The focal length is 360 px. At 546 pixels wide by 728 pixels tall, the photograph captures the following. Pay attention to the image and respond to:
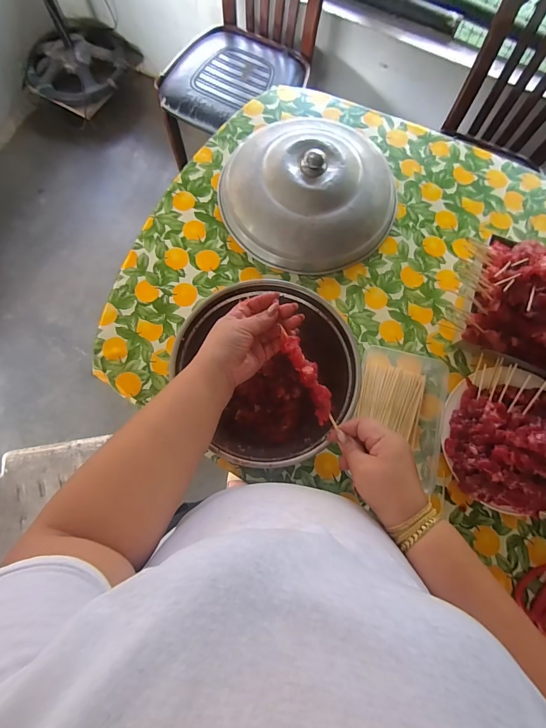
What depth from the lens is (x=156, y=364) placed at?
66.2 centimetres

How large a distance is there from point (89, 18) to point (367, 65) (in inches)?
50.56

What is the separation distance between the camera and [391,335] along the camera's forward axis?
697 millimetres

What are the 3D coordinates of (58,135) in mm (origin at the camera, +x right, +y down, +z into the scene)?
(-946, -1007, 1587)

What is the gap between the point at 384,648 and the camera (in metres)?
0.190

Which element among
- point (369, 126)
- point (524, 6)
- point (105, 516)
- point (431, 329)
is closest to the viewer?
point (105, 516)

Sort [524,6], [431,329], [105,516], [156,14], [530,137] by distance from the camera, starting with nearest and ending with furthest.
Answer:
[105,516]
[431,329]
[524,6]
[530,137]
[156,14]

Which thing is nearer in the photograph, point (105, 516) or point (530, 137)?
point (105, 516)

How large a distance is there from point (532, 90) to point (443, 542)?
1340mm

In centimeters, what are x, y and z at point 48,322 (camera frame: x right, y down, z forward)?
(-86.4, -15.8, 138.8)

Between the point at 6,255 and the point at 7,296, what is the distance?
184mm

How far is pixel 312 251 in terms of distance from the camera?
0.699m

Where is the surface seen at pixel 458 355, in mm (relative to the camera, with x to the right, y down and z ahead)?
(357, -17, 693)

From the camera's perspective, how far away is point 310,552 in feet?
0.809

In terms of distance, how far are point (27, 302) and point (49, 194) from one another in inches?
21.01

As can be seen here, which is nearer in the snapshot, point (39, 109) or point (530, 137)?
point (530, 137)

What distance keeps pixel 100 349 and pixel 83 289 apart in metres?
0.938

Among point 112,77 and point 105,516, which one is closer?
point 105,516

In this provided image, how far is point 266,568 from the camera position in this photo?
212mm

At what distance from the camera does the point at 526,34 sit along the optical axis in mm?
963

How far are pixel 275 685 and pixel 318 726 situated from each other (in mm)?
23

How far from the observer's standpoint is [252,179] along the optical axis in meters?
0.695

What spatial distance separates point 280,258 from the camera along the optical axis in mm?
719
